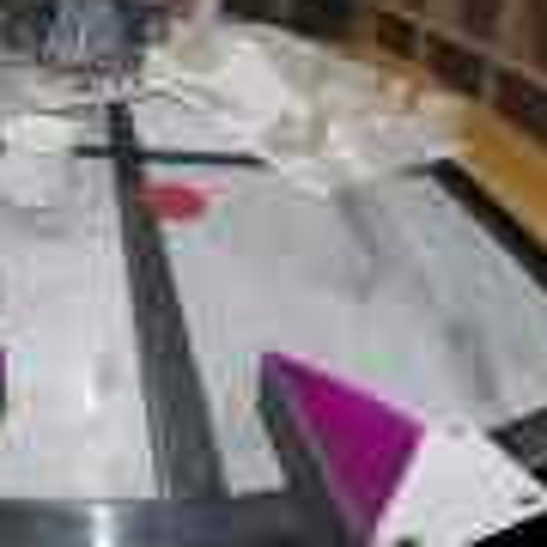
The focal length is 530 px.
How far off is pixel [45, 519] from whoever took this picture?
31.7 centimetres
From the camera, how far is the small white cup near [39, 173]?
56.0 centimetres
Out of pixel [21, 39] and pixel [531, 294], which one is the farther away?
Pixel [21, 39]
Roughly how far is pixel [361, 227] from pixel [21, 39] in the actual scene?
70.2 centimetres
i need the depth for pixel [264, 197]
76.4 centimetres
